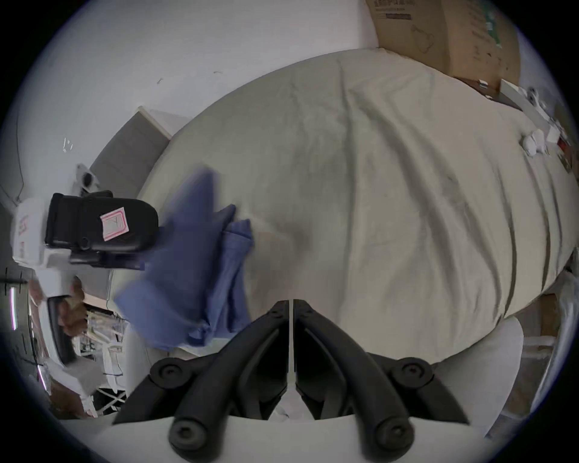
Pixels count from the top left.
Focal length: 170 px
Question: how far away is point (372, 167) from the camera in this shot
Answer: I'd estimate 18.6 centimetres.

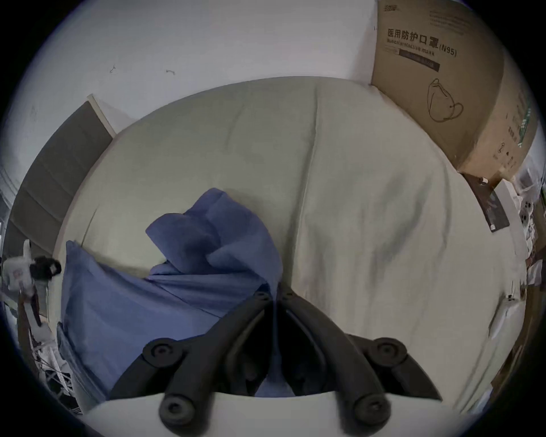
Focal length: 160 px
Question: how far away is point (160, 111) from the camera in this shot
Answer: I'd estimate 53.3 centimetres.

